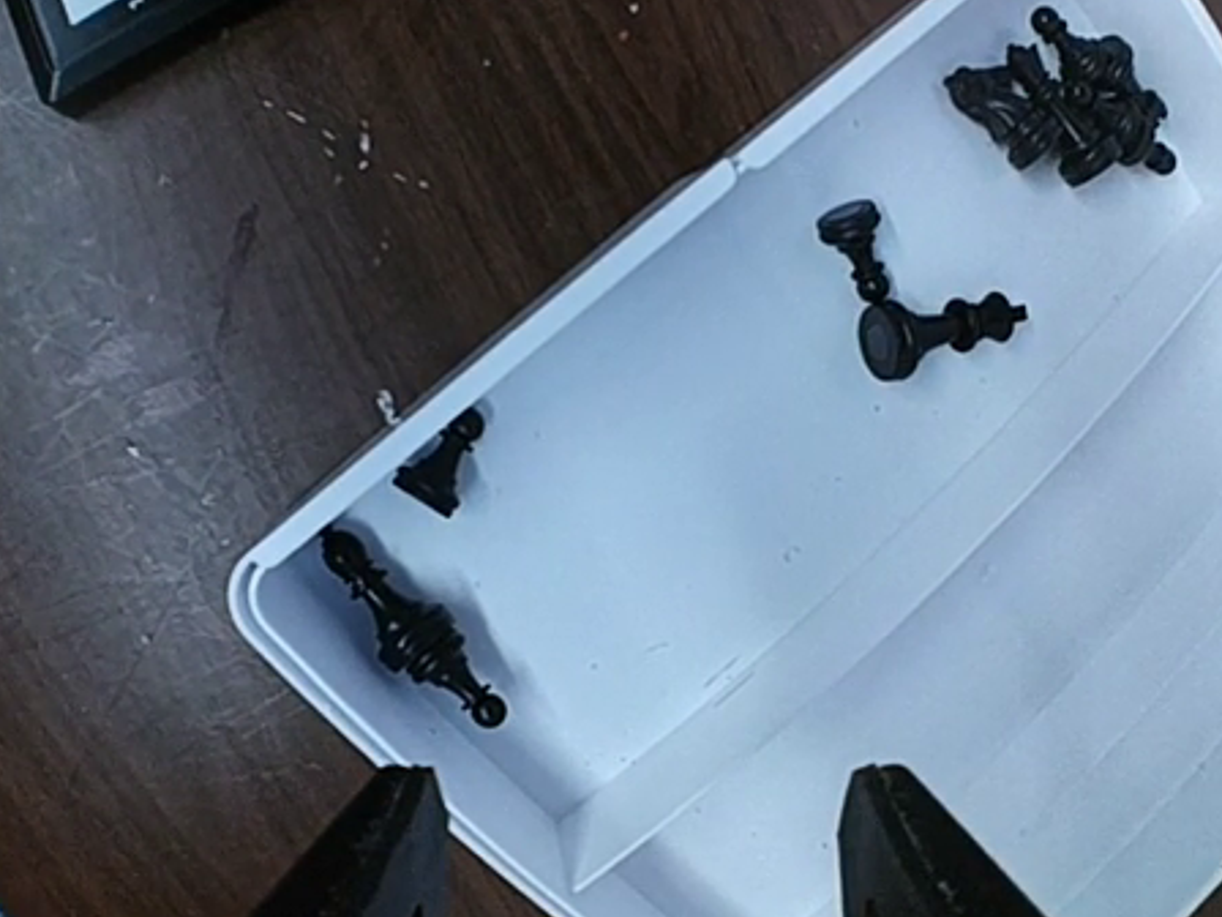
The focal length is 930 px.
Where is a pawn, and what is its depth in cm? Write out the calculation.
Pixel: (440, 478)
Edge pixels: (419, 501), (476, 412)
Apparent size = sqrt((476 - 419)^2 + (501 - 412)^2) = 106 px
Actual size ≈ 2.4 cm
Depth = focal length * actual size / apparent size = 930 * 2.4 / 106 = 21.1 cm
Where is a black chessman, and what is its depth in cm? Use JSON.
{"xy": [424, 645], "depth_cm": 19.1}
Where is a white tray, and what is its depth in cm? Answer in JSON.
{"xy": [1095, 574], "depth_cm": 23.8}
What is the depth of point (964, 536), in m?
0.206
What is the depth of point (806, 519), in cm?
22.2
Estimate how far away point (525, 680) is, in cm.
21.0
